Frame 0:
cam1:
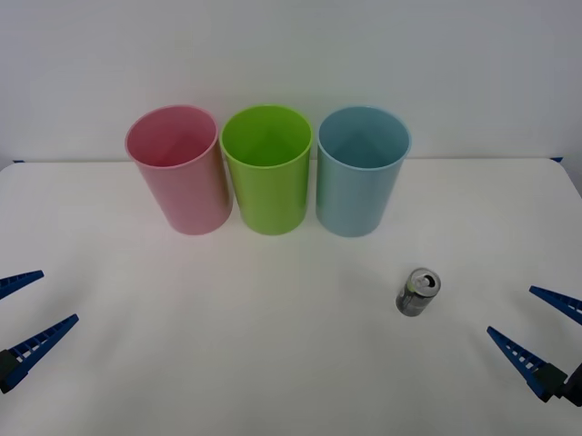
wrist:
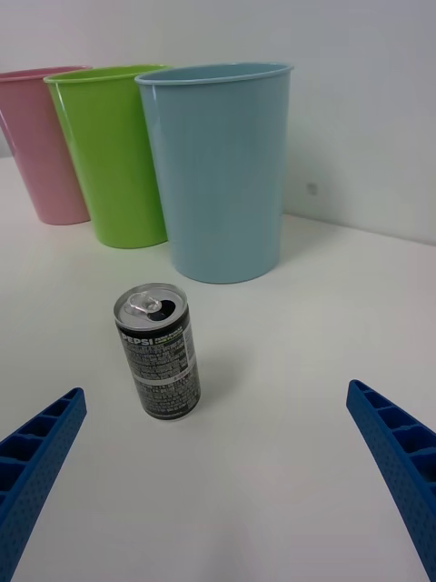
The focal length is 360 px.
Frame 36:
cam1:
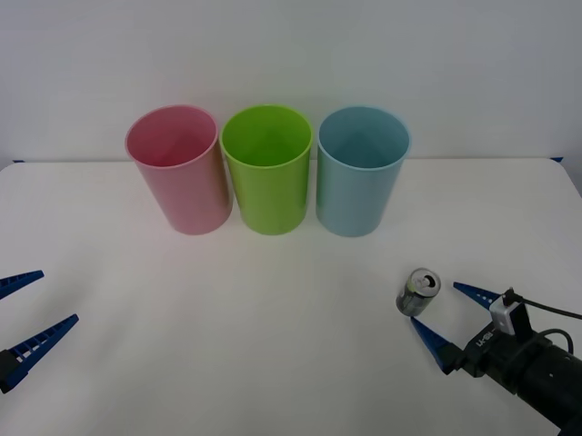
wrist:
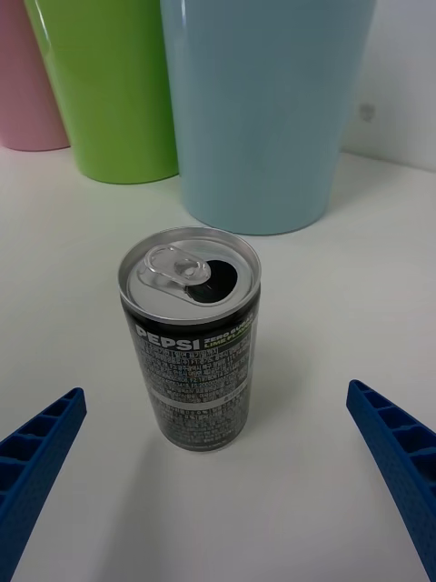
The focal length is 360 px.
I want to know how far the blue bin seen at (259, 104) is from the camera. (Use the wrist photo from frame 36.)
about 244 millimetres

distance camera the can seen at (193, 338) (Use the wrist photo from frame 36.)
about 118 millimetres

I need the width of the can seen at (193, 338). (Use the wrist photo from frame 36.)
about 47 millimetres

